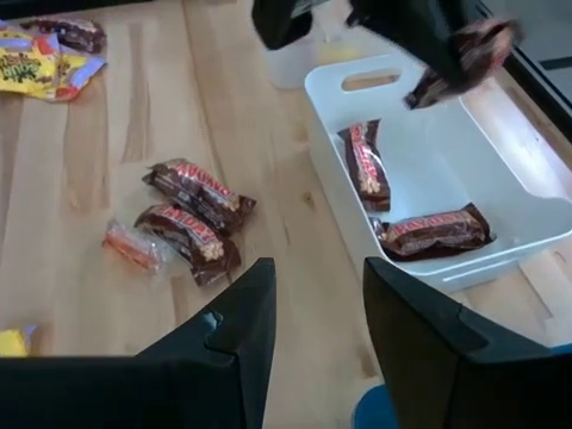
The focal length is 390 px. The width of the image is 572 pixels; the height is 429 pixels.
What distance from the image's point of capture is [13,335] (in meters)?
0.271

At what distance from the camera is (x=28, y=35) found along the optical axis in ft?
1.491

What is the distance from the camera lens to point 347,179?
258 mm

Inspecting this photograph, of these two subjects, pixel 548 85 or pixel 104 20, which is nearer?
pixel 548 85

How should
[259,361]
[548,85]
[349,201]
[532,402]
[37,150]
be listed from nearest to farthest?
[532,402], [259,361], [349,201], [37,150], [548,85]

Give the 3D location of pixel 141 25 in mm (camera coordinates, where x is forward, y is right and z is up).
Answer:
(496, -185, 242)

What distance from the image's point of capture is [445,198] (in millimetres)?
342

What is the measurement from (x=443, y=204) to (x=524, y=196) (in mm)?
69

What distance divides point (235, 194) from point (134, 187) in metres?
0.099

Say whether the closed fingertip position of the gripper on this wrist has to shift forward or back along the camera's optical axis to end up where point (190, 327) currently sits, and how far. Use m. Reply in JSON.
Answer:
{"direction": "back", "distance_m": 0.042}

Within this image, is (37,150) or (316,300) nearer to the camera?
(316,300)

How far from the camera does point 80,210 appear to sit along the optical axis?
341 mm

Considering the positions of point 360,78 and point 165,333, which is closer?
point 165,333

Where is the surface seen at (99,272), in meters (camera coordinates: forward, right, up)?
(0.310, -0.148, -0.046)

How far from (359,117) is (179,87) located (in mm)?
202

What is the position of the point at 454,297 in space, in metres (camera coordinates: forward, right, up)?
(0.297, 0.131, -0.064)

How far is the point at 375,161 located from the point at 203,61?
0.247 meters

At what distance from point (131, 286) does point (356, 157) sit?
0.214m

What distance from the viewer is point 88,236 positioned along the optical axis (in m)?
0.327

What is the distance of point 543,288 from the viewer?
0.300 m

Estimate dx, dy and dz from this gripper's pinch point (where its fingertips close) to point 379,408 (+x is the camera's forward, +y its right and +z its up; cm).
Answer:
(9.2, 3.6, -8.3)

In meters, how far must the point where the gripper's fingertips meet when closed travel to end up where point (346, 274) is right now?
0.204

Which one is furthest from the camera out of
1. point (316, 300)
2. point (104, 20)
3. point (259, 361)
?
point (104, 20)

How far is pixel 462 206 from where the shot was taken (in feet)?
1.103

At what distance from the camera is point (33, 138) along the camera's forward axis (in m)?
0.388

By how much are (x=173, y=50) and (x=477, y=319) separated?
0.482 meters

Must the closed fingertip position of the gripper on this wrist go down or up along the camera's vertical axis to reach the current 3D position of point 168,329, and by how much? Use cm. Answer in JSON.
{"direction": "down", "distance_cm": 6.6}
